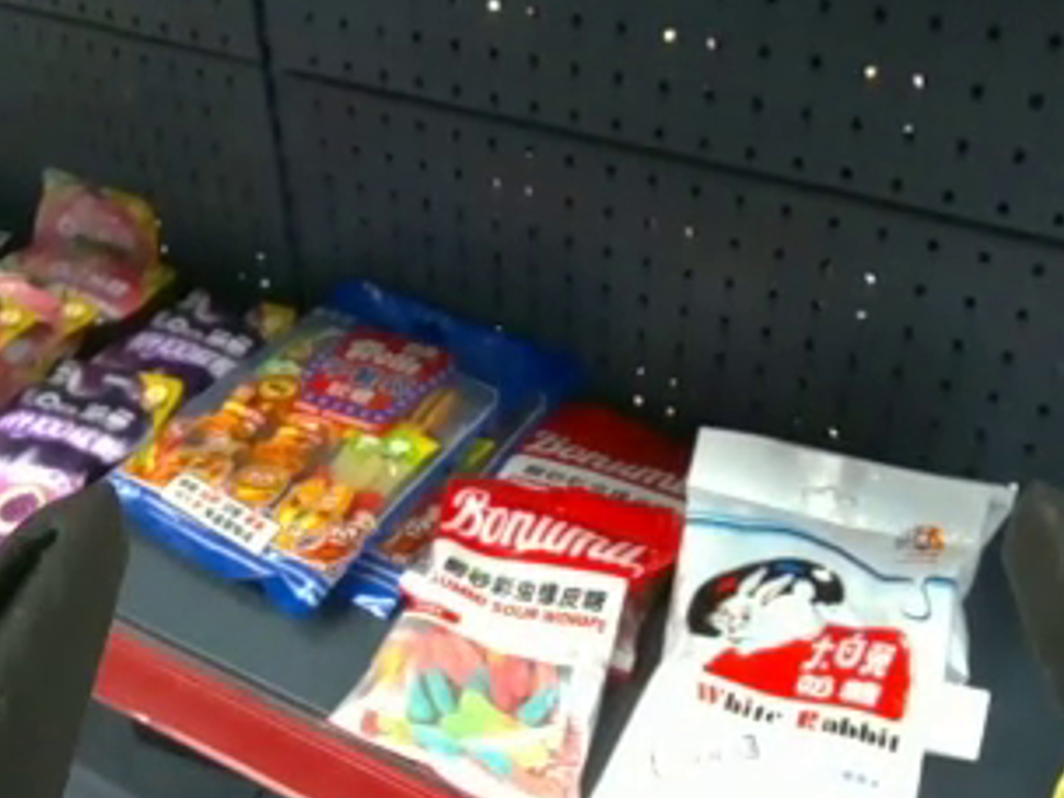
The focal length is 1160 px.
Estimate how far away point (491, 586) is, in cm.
57.2
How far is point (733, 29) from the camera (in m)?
0.54
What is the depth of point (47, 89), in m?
0.81
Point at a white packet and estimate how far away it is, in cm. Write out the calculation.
Location: (761, 778)
Endpoints: (667, 631), (939, 695)
Span in pixels = √((939 - 667)² + (695 - 631)²) = 279 px
Actual span ≈ 12.3 cm
Distance = focal length × actual span / span in pixels = 1160 × 12.3 / 279 = 51.1 cm
